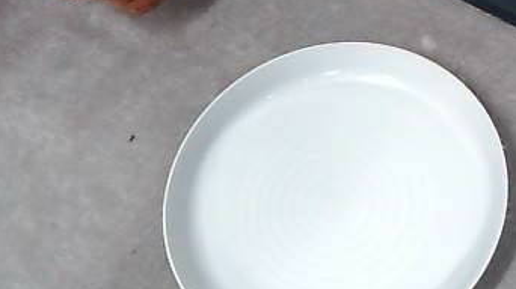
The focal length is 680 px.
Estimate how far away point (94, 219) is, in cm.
41.3
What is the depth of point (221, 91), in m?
0.422
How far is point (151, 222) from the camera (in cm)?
40.2
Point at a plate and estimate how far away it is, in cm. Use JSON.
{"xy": [335, 200], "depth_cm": 37.3}
